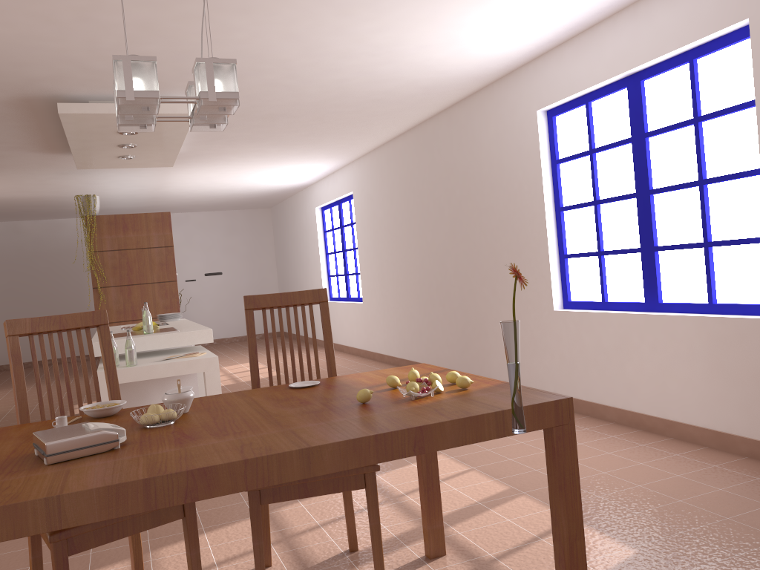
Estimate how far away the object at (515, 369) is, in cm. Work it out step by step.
Edges: (515, 264), (512, 431)
True size: about 35.4 cm
Apparent size = sqrt((515 - 512)^2 + (431 - 264)^2) = 167 px
Focal length: about 660 px
Distance from the camera = focal length * true size / apparent size = 660 * 35.4 / 167 = 139.9 cm
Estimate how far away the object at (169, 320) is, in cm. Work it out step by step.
Edges: (158, 319), (184, 319)
True size: about 26.7 cm
Apparent size = 184 - 158 = 26 px
Distance from the camera = focal length * true size / apparent size = 660 * 26.7 / 26 = 677.8 cm
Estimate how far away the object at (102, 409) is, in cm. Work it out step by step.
Edges: (79, 410), (126, 402)
True size: about 14.7 cm
Apparent size = sqrt((126 - 79)^2 + (410 - 402)^2) = 48 px
Distance from the camera = focal length * true size / apparent size = 660 * 14.7 / 48 = 202.1 cm
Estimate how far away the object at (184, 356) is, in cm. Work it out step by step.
Edges: (163, 359), (203, 354)
True size: about 27.3 cm
Apparent size = sqrt((203 - 163)^2 + (359 - 354)^2) = 40 px
Distance from the camera = focal length * true size / apparent size = 660 * 27.3 / 40 = 450.4 cm
